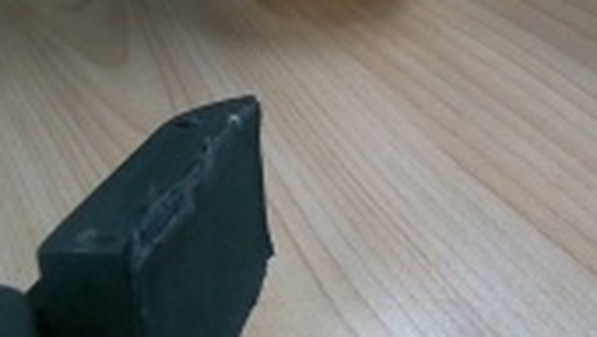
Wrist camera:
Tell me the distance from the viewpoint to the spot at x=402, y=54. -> 22.0 cm.
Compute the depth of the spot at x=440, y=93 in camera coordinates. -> 20.5 cm.
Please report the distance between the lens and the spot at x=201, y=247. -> 8.0 cm.
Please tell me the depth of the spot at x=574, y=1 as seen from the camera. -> 22.9 cm.
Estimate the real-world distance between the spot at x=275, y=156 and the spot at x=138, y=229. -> 12.6 cm.
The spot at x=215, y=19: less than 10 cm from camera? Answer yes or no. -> No.
